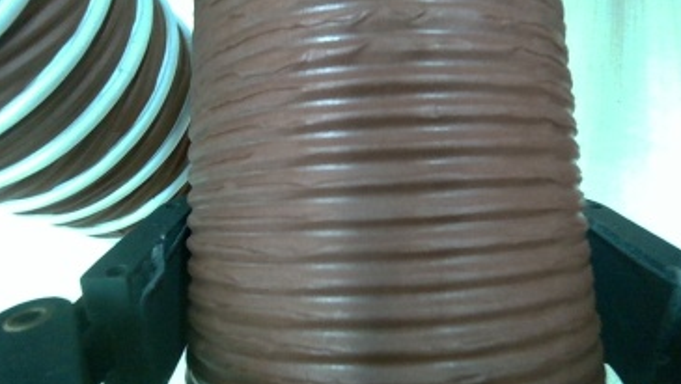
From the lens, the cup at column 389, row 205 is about 5.5 centimetres away.
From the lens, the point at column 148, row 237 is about 7.3 centimetres away.
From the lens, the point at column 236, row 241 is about 6.3 centimetres away.
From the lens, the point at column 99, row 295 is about 6.2 centimetres away.
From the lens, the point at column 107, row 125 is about 10.3 centimetres away.
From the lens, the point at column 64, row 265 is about 18.4 centimetres away.
